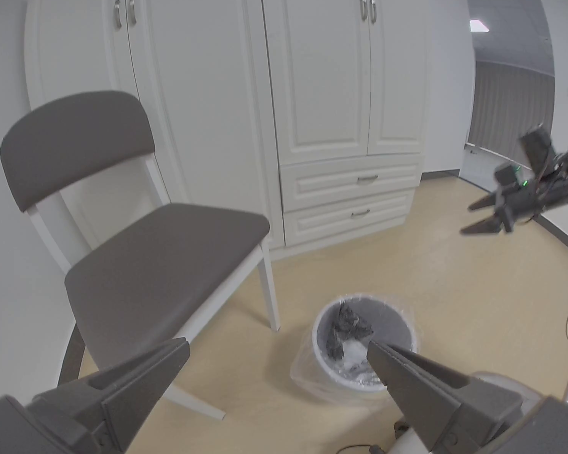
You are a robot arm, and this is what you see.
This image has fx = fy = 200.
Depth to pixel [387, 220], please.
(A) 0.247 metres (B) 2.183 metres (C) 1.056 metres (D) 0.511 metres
C
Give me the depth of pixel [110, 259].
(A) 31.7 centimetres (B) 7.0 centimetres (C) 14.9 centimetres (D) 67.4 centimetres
A
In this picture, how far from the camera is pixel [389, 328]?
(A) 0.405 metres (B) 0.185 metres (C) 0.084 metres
A
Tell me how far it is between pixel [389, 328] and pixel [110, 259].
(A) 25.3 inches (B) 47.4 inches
A
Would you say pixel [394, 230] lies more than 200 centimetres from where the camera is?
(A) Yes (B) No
B
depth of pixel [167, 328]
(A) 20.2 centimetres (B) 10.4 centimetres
A
